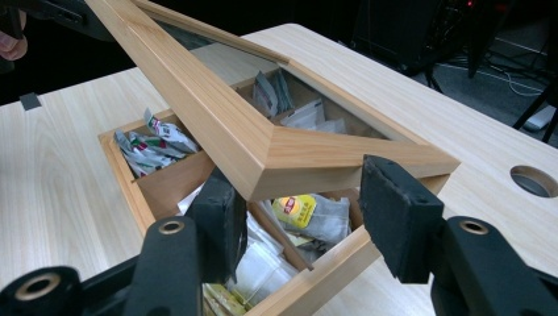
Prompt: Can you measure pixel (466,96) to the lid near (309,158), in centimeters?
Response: 186.4 cm.

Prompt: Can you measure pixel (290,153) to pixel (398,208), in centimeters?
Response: 3.2 cm.

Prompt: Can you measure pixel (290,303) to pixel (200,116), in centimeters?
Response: 13.1 cm.

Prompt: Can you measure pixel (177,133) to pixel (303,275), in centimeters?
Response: 18.2 cm.

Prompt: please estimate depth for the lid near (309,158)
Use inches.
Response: 3.4 in.

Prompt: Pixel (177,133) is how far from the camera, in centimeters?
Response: 28.1 cm.

